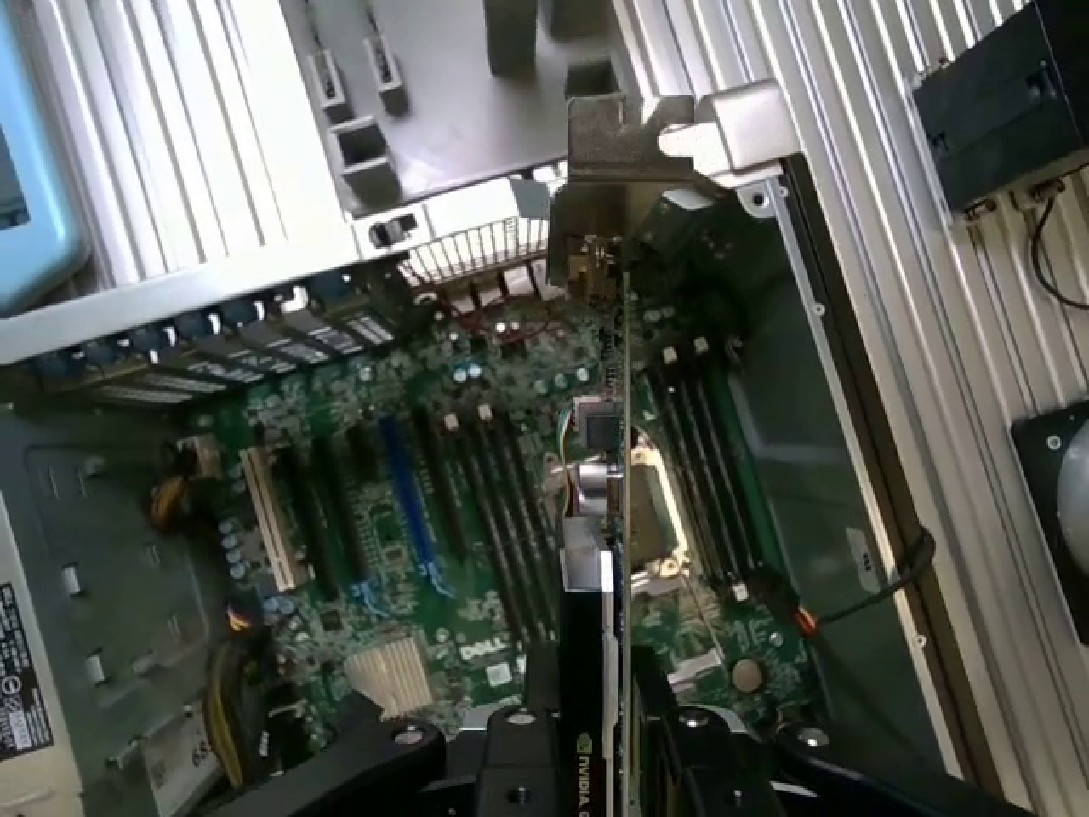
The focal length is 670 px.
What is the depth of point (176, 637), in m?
0.340
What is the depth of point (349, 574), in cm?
40.2
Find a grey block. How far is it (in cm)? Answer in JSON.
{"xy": [504, 51], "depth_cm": 41.1}
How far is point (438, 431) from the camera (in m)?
0.407
